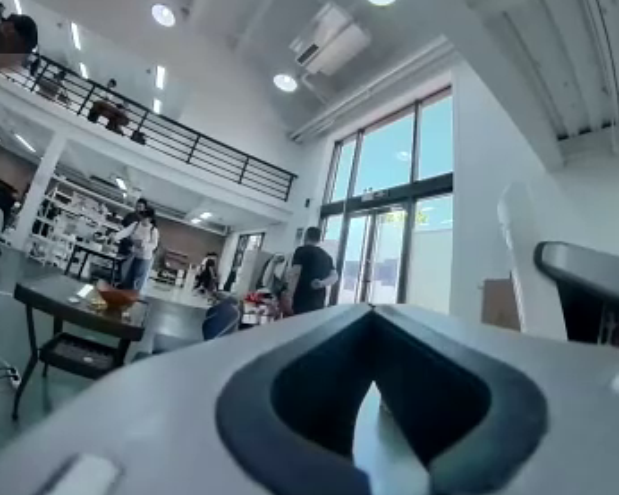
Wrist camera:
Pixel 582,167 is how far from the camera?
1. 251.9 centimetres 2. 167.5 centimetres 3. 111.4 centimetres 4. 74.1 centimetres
2.
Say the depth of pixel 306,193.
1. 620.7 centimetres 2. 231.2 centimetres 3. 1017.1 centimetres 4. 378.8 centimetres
1.
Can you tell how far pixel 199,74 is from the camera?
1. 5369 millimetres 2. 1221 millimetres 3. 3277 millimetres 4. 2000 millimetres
1.
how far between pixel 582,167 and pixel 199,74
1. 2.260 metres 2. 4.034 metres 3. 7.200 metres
3.
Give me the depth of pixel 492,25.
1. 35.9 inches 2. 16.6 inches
1.
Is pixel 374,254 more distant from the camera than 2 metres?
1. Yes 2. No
1.
